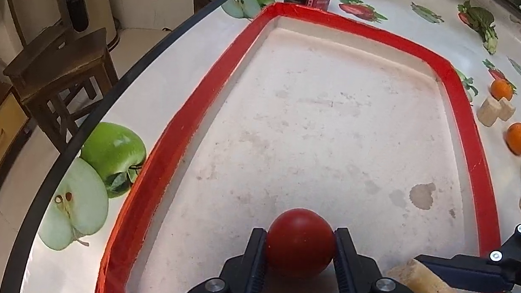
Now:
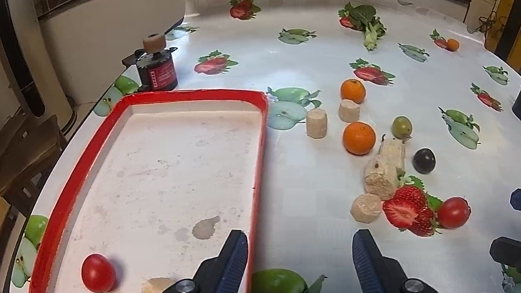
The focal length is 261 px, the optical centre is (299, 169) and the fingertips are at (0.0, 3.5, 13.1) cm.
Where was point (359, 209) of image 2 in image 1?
out of view
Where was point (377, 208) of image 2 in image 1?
out of view
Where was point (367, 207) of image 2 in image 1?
out of view
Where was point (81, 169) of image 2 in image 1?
[221, 71]
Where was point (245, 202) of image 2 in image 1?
[452, 173]
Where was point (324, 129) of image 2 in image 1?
[494, 120]
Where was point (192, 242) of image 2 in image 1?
[412, 211]
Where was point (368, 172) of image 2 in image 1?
out of view
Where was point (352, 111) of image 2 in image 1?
[510, 111]
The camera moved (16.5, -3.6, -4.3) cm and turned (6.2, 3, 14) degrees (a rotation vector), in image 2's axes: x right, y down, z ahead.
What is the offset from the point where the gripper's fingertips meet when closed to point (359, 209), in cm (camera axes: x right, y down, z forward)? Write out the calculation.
Match in image 1: out of view, so can't triangulate
Estimated depth ≈ 22.3 cm
Right of the camera ≈ 5.3 cm
Down from the camera ≈ 3.5 cm
Offset = (right, down, depth) − fingertips = (5.3, 3.5, 22.3) − (0.0, 3.5, 13.1) = (5.3, 0.0, 9.2) cm
Would closing now pinch that exact spot? no
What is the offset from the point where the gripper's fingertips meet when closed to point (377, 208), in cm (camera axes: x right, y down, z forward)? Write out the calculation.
Match in image 1: out of view, so can't triangulate
Estimated depth ≈ 22.3 cm
Right of the camera ≈ 7.0 cm
Down from the camera ≈ 3.5 cm
Offset = (right, down, depth) − fingertips = (7.0, 3.5, 22.3) − (0.0, 3.5, 13.1) = (7.0, 0.0, 9.2) cm
Would closing now pinch that exact spot? no
